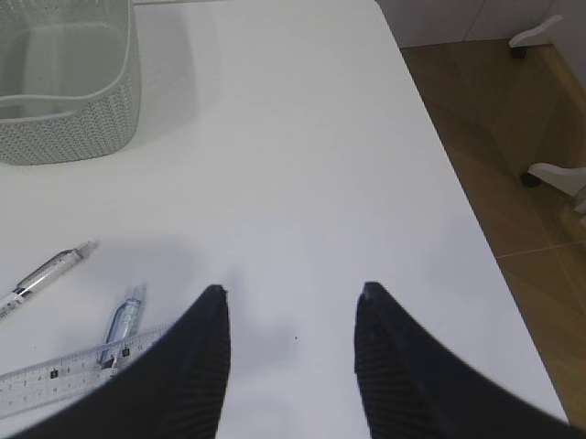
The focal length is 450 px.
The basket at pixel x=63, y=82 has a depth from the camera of 445 millimetres.
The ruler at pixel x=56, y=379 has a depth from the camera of 314 millimetres.
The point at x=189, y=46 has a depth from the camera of 491 millimetres.
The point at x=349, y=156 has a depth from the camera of 439 millimetres.
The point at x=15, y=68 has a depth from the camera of 448 millimetres.
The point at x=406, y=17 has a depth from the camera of 1436 millimetres.
